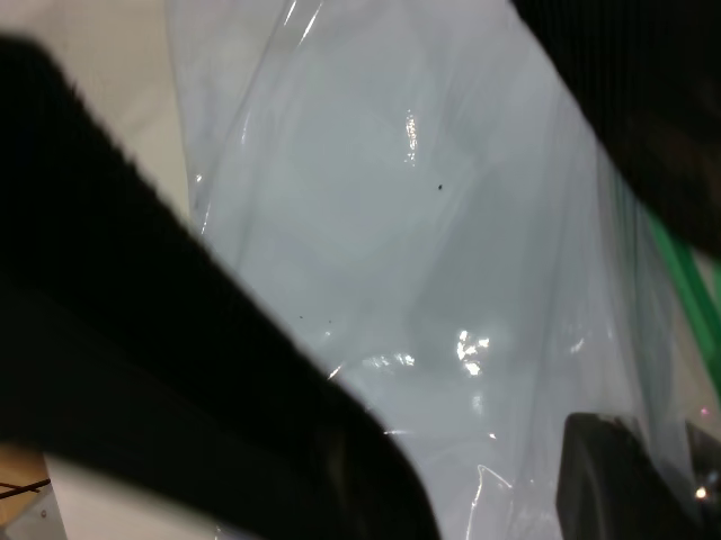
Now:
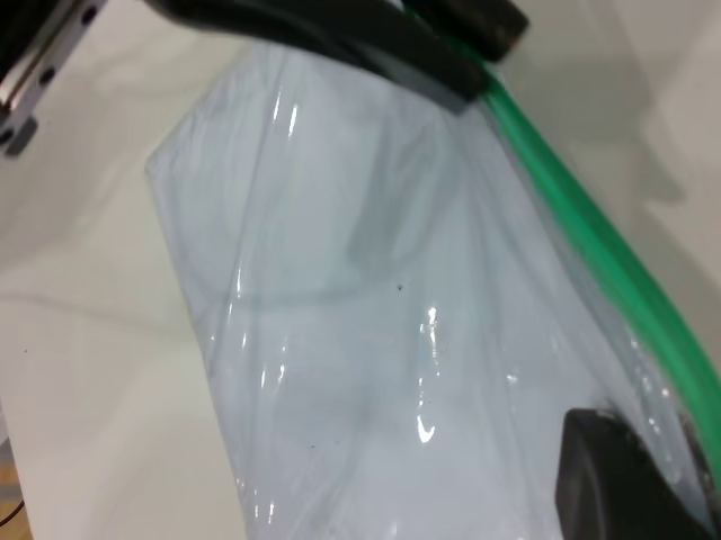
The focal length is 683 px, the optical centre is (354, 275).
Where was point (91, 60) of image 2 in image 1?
out of view
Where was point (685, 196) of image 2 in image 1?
out of view
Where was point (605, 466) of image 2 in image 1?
on the gripper
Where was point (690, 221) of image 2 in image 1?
out of view
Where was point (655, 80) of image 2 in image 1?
out of view
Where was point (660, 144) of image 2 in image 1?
out of view
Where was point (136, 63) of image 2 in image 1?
out of view
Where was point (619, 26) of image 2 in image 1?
out of view
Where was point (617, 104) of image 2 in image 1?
out of view
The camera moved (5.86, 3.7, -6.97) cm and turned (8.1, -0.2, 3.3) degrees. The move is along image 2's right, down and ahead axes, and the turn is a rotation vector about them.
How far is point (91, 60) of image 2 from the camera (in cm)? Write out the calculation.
Match in image 1: out of view, so can't triangulate
Estimated depth ≈ 42.8 cm
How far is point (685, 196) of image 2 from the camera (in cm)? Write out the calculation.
Match in image 1: out of view, so can't triangulate
Estimated depth ≈ 21.1 cm
